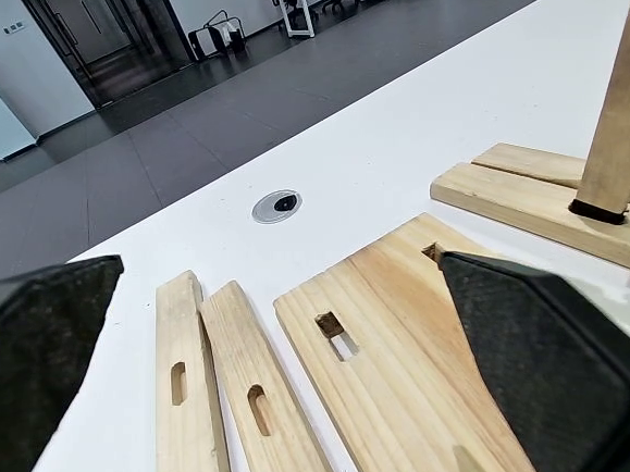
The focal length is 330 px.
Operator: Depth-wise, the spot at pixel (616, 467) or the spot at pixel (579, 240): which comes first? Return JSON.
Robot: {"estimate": "spot at pixel (616, 467)"}
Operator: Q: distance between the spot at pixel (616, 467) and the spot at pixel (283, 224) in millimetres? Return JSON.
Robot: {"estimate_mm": 331}
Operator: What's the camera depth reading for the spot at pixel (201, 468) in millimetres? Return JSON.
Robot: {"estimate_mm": 172}
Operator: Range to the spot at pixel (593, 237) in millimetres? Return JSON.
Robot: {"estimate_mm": 226}
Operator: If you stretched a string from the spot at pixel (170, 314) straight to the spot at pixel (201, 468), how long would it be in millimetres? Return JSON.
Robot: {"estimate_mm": 137}
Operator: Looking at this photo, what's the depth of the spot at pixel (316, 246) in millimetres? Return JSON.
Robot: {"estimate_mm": 322}
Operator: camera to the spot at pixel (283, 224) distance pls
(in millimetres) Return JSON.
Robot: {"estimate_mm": 363}
